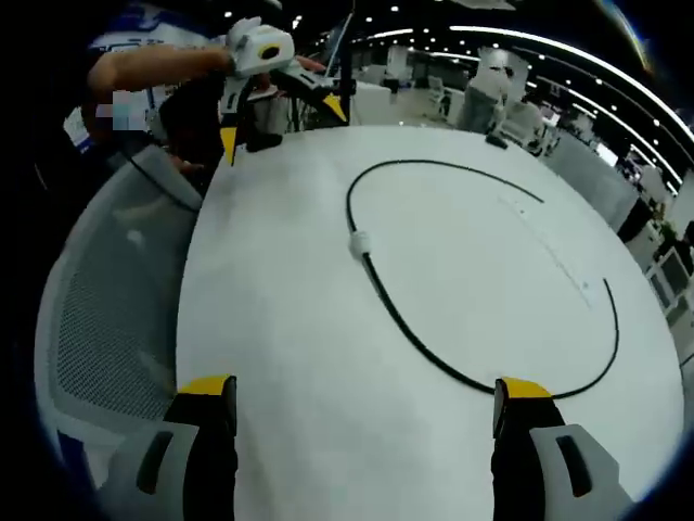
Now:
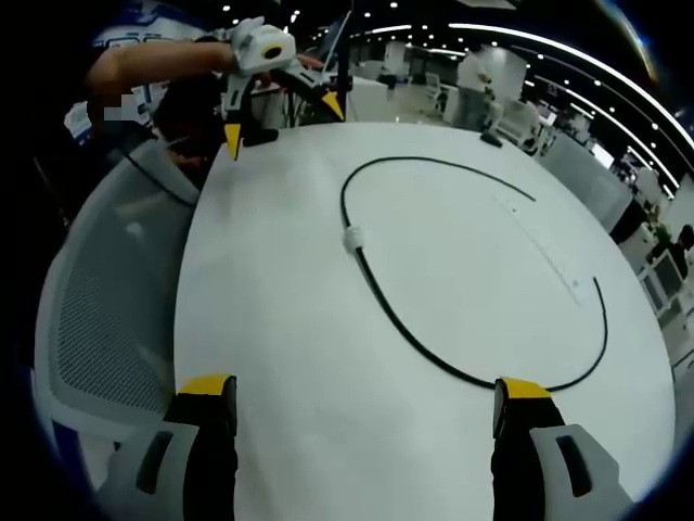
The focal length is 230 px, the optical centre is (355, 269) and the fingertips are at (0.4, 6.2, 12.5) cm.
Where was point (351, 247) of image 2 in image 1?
[358, 252]
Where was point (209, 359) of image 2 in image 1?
[212, 363]
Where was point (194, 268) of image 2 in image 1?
[197, 274]
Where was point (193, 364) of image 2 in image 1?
[195, 368]
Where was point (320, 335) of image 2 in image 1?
[327, 340]
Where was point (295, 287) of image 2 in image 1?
[301, 292]
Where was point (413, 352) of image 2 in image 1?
[421, 358]
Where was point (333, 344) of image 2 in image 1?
[340, 349]
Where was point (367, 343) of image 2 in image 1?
[374, 348]
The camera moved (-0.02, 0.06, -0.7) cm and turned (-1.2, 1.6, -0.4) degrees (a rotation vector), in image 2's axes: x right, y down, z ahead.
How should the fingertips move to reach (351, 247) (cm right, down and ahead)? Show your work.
In image 1: (358, 252)
Lens distortion: small
Corrected for the turn = (358, 252) rotated by (1.2, -1.6, 0.4) degrees = (352, 247)
Parallax in x = 352 - 351 = 1 px, too small to triangulate
Depth by eye ≈ 28.5 cm
Right of the camera = (x - centre x) · depth / focal length = (351 - 355) · 28.5 / 230 = -0.5 cm
Down from the camera = (y - centre y) · depth / focal length = (247 - 269) · 28.5 / 230 = -2.7 cm
Offset = (right, down, depth) - fingertips = (-0.5, -2.7, 28.5) - (0.4, 6.2, 12.5) = (-0.9, -8.9, 16.0) cm
Between the fingers? no
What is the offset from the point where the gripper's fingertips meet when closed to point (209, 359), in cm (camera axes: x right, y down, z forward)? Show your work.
In image 1: (212, 363)
Lens distortion: too large to triangulate
Depth by eye ≈ 18.3 cm
Right of the camera ≈ -14.5 cm
Down from the camera ≈ 9.0 cm
Offset = (right, down, depth) - fingertips = (-14.5, 9.0, 18.3) - (0.4, 6.2, 12.5) = (-14.9, 2.8, 5.8) cm
Between the fingers? no
